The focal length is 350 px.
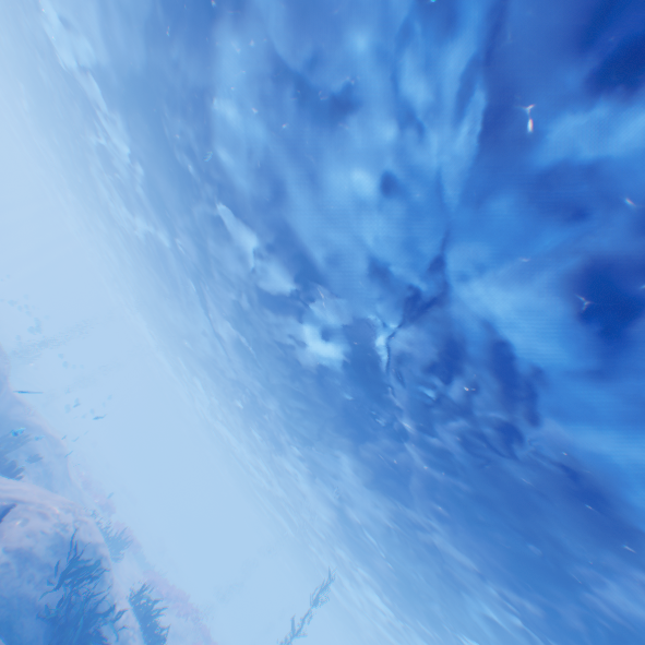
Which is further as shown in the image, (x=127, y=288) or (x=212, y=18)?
(x=127, y=288)

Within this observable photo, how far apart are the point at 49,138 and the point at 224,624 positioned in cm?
7357

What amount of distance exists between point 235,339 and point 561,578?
731 inches

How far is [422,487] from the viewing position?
527 inches

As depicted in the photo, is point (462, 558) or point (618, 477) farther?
point (462, 558)

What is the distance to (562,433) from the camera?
773 cm

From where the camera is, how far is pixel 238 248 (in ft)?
51.2

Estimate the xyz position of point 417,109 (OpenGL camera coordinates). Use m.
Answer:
(1.85, 4.12, -6.87)

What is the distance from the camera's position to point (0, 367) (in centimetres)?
1465

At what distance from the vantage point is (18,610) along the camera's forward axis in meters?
7.83

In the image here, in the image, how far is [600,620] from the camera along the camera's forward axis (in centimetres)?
952

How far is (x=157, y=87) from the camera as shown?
1423cm

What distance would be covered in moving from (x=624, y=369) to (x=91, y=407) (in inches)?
3343

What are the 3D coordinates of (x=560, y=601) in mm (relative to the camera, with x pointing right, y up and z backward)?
(7338, -8624, -10445)

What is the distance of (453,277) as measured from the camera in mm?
7998

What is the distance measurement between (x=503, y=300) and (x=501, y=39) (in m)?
4.44

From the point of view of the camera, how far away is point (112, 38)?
1513 cm

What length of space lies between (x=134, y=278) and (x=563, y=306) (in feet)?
131

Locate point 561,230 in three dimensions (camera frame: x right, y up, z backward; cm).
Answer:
(409, 156, -597)

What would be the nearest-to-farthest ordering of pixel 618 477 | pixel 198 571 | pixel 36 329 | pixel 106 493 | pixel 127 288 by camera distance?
pixel 618 477 → pixel 36 329 → pixel 106 493 → pixel 127 288 → pixel 198 571

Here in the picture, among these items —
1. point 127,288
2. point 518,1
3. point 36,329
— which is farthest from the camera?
point 127,288

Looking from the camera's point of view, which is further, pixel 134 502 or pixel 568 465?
pixel 134 502

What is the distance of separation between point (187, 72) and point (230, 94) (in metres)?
2.63
